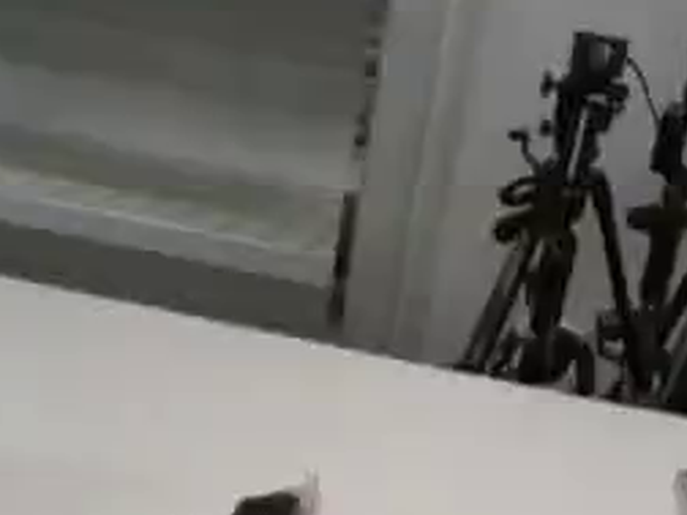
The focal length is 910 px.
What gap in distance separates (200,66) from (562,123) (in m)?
0.62

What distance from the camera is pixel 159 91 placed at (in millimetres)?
1537

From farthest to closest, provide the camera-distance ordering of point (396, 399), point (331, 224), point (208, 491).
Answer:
point (331, 224) → point (396, 399) → point (208, 491)

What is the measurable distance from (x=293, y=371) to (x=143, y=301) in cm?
98.3

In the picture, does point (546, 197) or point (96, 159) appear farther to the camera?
point (96, 159)

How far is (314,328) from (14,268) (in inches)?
20.37

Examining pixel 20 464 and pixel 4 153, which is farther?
pixel 4 153

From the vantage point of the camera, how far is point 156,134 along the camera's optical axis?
1553 mm

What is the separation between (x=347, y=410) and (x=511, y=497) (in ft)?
0.43

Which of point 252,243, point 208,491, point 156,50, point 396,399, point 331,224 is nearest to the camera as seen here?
point 208,491

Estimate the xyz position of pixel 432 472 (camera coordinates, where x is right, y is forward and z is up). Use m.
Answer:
(0.051, 0.510, -0.123)

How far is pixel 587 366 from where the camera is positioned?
117.1 cm

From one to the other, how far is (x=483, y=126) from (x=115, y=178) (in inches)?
24.05

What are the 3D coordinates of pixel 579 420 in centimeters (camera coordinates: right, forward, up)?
(16.4, 60.5, -11.3)

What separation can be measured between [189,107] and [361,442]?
3.561 feet

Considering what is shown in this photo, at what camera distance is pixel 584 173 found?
1059 mm

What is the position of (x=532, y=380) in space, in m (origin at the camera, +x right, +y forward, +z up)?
(0.243, 1.129, -0.157)

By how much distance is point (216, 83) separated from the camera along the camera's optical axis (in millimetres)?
1513

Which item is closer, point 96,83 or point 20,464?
point 20,464

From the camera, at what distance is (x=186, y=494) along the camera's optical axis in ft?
1.51

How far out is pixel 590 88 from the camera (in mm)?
1056

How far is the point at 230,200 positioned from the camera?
1.37m

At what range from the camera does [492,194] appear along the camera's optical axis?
5.225 ft
